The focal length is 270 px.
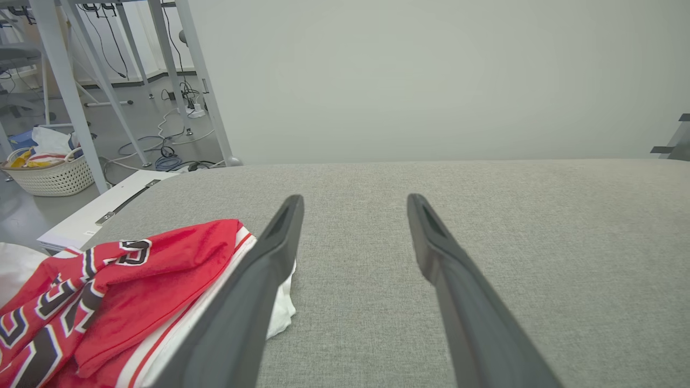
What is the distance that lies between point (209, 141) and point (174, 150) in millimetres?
175

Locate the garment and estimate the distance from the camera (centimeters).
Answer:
(108, 286), 20.0 centimeters

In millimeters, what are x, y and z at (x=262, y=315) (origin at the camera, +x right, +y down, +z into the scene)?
(-21, 34, 68)

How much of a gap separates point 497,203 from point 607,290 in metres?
0.139

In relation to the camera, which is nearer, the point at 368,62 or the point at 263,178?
the point at 263,178

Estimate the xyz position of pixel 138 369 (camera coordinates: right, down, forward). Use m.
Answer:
(-0.149, 0.135, 0.182)

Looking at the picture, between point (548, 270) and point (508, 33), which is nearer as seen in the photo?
point (548, 270)

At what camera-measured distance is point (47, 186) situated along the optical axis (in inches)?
38.05

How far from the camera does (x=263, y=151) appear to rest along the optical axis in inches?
28.21

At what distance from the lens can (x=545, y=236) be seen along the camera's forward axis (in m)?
0.289

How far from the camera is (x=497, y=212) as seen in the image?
0.326m

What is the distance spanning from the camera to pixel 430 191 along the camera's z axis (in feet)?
1.209

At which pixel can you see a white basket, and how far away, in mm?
[51, 172], 936 mm

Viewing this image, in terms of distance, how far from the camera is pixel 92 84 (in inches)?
85.27

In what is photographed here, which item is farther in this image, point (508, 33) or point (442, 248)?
point (508, 33)

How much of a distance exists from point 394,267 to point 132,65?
8.973ft

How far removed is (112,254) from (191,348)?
0.220m

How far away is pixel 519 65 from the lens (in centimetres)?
55.2

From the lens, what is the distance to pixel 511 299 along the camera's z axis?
231mm
